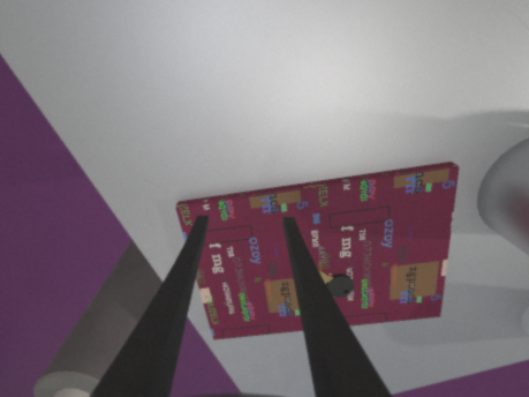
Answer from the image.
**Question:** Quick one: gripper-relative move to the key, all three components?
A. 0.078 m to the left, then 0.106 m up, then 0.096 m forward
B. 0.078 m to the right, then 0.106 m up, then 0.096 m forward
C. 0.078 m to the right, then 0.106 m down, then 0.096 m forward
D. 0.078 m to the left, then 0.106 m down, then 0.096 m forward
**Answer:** C.

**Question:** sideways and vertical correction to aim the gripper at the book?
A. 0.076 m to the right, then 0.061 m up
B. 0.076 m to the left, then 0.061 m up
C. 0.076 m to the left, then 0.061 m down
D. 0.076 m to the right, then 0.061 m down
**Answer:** D.

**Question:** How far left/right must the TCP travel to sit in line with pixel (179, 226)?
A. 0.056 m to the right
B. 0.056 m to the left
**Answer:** B.

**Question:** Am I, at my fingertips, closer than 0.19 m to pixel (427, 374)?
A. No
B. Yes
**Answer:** A.

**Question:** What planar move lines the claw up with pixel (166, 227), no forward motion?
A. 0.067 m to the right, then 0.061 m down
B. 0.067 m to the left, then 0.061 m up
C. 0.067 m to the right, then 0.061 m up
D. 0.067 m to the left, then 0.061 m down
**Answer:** D.

